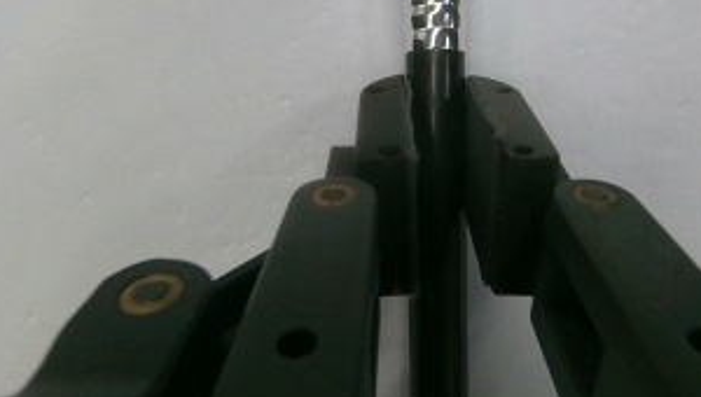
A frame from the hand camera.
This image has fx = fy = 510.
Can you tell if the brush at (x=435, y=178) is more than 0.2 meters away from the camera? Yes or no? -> no
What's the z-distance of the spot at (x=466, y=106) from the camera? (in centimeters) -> 9.5 centimeters
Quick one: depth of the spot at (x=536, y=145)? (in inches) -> 3.1 inches
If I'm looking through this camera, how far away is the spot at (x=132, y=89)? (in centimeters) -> 11.3 centimeters
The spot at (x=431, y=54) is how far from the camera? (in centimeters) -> 9.4 centimeters
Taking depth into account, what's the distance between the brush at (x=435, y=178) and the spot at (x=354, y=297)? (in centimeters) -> 4.2 centimeters
